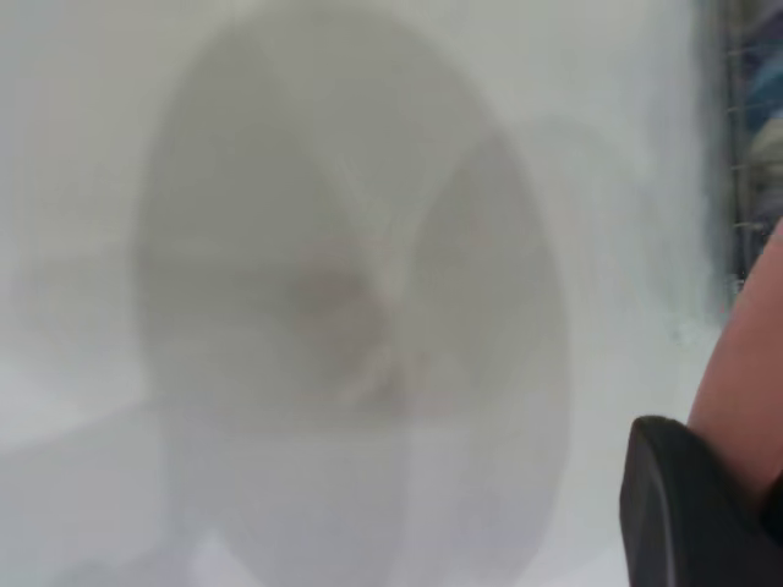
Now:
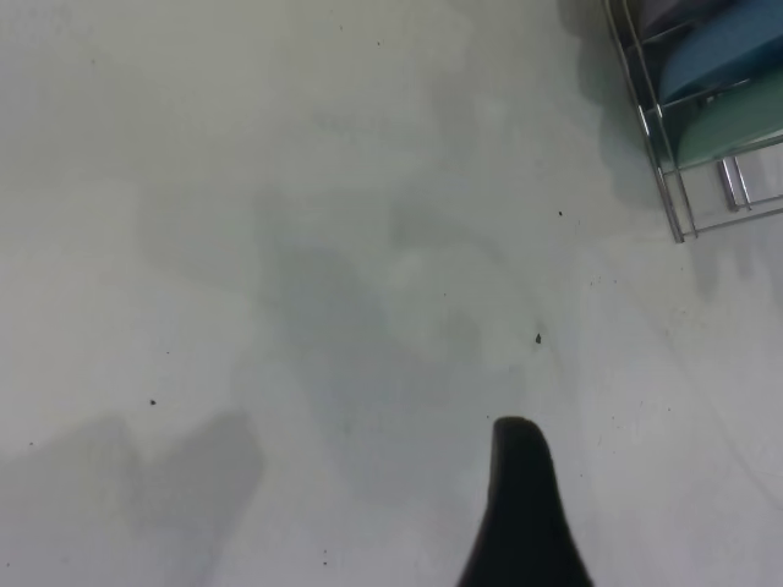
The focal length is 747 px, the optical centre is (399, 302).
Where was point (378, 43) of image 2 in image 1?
[593, 136]
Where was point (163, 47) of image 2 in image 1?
[479, 75]
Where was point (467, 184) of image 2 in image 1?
[624, 274]
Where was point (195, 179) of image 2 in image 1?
[473, 184]
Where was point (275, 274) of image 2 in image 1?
[501, 284]
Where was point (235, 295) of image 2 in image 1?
[476, 288]
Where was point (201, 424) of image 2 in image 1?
[435, 384]
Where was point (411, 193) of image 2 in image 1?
[590, 263]
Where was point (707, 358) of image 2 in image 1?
hidden
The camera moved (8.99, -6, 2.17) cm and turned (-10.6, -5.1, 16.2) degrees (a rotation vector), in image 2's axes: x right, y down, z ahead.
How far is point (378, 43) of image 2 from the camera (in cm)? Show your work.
Match in image 1: (593, 136)
Lens distortion: small
With the camera's turn undone = (593, 136) rotated by (10.6, 5.1, -16.2) degrees = (601, -85)
Disparity in x = 601 - 378 = 223 px
Pixels from centre = 601 - 399 = 202 px
Depth = (focal length * move right - pixels from centre * move ahead) / disparity = (747 * 8.99 - 202 * 2.17) / 223 = (6715.53 - 438.34) / 223 = 6277.19 / 223 = 28.1 cm
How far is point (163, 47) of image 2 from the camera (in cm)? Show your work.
Match in image 1: (479, 75)
Lens distortion: small
With the camera's turn undone = (479, 75) rotated by (10.6, 5.1, -16.2) degrees = (462, -113)
Disparity in x = 462 - 163 = 299 px
Pixels from centre = 462 - 399 = 63 px
Depth = (focal length * move right - pixels from centre * move ahead) / disparity = (747 * 8.99 - 63 * 2.17) / 299 = (6715.53 - 136.71) / 299 = 6578.82 / 299 = 22.0 cm
